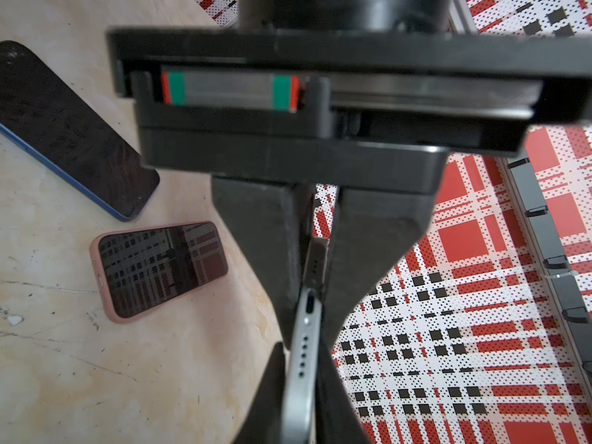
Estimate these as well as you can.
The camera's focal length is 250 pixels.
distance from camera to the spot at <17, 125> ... 18.1 cm.
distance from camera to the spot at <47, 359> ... 16.9 cm.
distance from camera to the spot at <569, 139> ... 42.7 cm.
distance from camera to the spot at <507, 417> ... 48.0 cm.
